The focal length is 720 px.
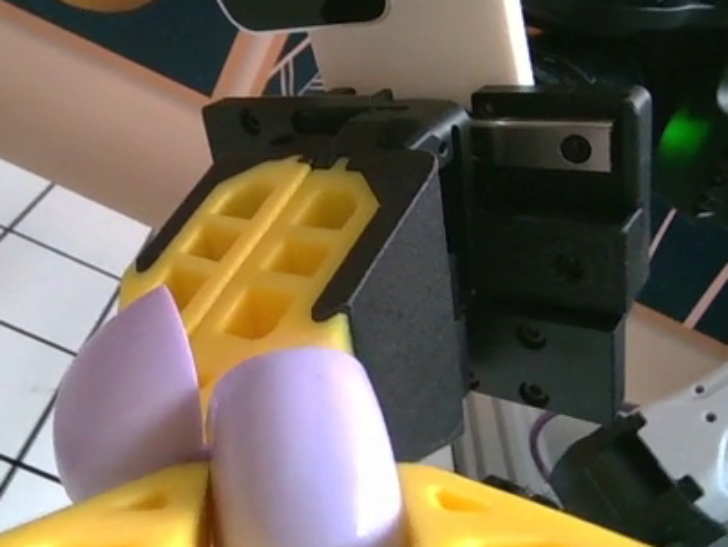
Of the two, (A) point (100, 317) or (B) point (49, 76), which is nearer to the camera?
(A) point (100, 317)

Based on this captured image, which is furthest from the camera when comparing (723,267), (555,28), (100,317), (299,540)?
(723,267)

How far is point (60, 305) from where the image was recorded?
1.663 ft

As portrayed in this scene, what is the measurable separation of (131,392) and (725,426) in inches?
15.91

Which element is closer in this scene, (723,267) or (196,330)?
(196,330)

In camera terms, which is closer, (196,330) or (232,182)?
(196,330)

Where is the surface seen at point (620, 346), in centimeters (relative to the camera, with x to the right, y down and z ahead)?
(5.1, 1.5, 15.1)

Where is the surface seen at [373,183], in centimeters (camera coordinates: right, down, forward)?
(0.2, -1.6, 12.9)

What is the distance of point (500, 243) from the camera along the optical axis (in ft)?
0.50

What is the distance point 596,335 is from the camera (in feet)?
0.48

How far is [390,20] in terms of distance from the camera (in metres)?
0.16

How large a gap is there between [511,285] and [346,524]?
0.308 ft

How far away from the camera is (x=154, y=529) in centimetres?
7.1

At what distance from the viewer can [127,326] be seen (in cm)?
9.2

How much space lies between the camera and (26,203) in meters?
0.58

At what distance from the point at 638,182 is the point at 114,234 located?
1.741 feet

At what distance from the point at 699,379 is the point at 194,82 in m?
0.48

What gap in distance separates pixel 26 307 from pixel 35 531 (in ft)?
1.53

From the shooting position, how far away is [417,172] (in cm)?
12.8

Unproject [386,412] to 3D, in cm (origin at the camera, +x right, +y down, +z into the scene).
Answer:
(0.4, 2.3, 12.3)

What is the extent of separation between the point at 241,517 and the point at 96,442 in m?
0.02

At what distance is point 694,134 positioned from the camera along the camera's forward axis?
0.22 metres

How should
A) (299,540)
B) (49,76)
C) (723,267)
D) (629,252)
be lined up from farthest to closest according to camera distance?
(723,267) > (49,76) > (629,252) > (299,540)
